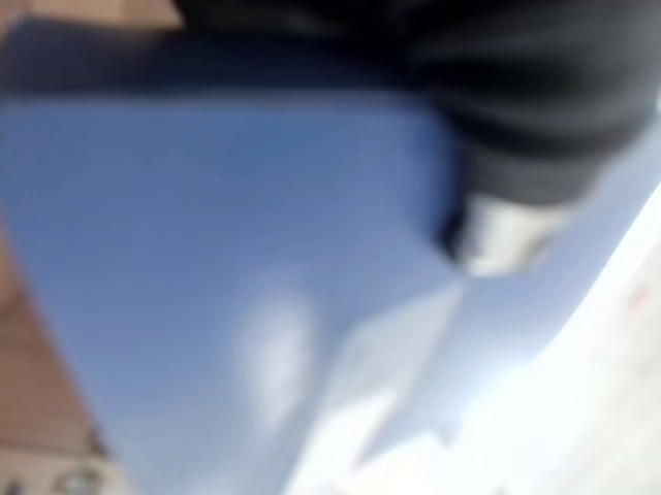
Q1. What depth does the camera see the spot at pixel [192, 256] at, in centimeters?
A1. Around 6.9 cm.

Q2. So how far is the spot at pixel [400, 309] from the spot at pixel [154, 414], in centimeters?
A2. Around 8.7 cm.

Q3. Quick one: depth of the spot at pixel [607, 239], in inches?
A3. Around 4.2 in.

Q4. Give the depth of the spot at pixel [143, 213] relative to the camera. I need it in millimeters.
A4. Around 61 mm.

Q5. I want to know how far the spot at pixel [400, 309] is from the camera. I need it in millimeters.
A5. Around 96 mm.

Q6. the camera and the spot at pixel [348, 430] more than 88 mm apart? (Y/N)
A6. Y.

